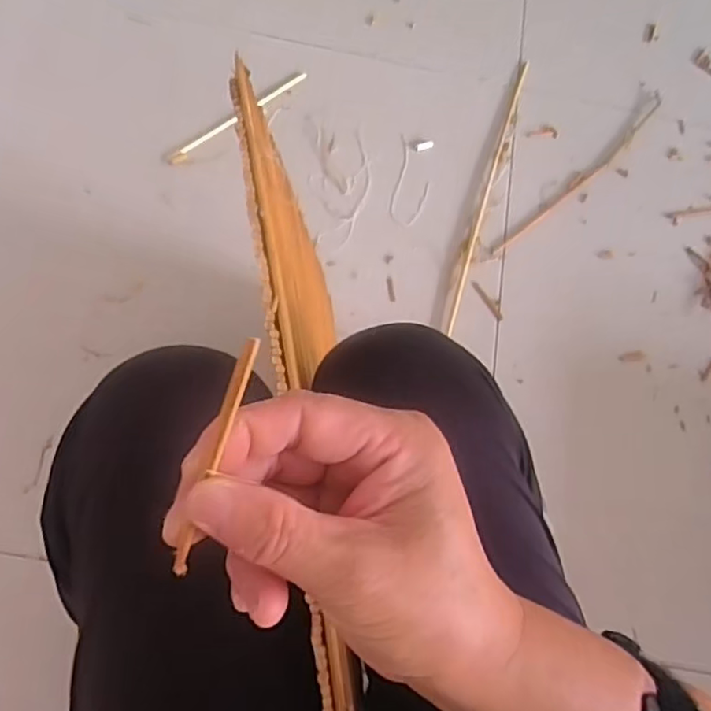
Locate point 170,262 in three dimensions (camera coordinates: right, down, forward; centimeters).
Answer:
(-24.2, -12.1, 81.9)

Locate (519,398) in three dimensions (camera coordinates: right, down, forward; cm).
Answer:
(21.2, 5.6, 80.6)

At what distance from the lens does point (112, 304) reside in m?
0.79

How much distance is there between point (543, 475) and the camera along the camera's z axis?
80.9 cm

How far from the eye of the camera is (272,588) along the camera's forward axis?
187 millimetres

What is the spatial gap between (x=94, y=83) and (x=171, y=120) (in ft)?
0.41

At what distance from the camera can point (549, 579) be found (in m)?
0.35

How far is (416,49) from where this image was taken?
963mm

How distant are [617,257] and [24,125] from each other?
2.690 ft

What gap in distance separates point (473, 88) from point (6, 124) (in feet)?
2.15

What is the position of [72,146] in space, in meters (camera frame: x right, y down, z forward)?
(-0.381, -0.282, 0.845)

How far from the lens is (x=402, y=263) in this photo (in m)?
0.84

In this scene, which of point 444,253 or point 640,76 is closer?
point 444,253

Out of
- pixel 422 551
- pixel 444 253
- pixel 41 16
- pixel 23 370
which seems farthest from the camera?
pixel 41 16

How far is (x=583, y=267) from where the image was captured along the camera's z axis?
86.3 centimetres

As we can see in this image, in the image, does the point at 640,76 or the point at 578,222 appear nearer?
the point at 578,222

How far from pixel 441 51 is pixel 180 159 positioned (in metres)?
0.43

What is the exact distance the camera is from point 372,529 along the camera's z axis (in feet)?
0.61

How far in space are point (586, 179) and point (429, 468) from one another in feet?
2.74

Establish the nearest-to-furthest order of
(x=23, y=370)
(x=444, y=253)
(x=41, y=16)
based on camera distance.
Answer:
(x=23, y=370) < (x=444, y=253) < (x=41, y=16)

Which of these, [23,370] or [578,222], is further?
[578,222]

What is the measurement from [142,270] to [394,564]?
0.72 meters

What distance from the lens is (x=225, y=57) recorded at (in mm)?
954
